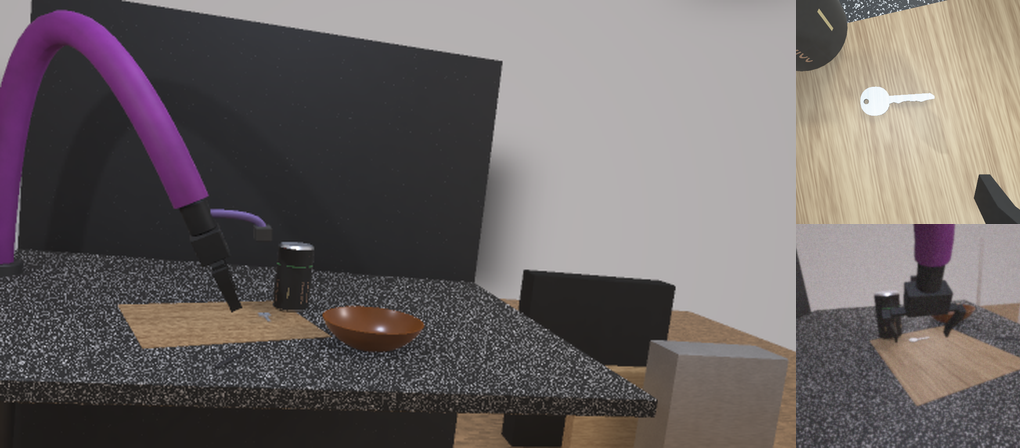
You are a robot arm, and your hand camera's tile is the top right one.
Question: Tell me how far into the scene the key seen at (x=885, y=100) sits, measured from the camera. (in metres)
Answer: ~0.132 m

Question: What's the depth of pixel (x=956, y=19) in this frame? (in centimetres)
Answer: ~14.1 cm

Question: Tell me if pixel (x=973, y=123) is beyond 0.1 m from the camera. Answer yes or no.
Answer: Yes

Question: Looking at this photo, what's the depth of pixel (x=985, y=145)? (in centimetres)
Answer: ~13.5 cm

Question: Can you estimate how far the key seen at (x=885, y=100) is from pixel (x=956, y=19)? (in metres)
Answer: ~0.084 m

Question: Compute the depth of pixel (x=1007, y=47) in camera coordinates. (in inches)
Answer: ~5.5 in

